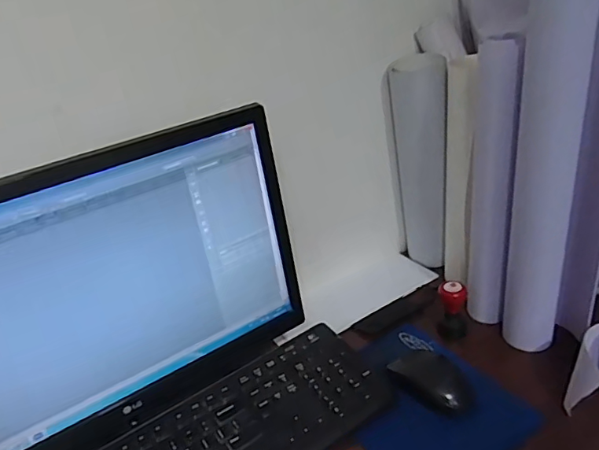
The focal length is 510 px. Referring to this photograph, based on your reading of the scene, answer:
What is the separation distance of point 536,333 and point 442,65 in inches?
14.75

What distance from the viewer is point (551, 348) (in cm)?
65.6

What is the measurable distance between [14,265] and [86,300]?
0.072 m

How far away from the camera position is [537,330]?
0.672 metres

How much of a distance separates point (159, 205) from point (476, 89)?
0.394 metres

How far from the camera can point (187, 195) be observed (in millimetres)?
507

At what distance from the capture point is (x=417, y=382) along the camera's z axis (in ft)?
1.981

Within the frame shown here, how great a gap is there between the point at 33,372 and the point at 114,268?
0.390 feet

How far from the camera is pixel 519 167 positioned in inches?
22.86

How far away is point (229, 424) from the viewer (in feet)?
1.888

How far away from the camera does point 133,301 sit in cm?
50.7

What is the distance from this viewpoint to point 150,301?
516 millimetres

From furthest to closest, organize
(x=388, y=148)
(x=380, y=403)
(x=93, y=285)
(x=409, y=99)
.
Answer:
(x=388, y=148)
(x=409, y=99)
(x=380, y=403)
(x=93, y=285)

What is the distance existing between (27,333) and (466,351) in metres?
0.520

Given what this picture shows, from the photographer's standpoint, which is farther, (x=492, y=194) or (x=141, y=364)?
(x=492, y=194)

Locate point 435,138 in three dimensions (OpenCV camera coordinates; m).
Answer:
(0.192, -0.122, 0.724)

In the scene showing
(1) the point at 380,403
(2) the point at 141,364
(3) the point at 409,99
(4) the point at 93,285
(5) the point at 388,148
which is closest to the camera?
(4) the point at 93,285

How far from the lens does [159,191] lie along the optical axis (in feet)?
1.606

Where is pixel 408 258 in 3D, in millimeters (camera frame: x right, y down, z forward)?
(185, 57, 869)

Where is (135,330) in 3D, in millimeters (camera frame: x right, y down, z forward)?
(-165, 106, 515)

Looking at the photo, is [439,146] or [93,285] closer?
[93,285]

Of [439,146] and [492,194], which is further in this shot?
[439,146]

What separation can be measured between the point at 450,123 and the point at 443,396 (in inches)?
14.02
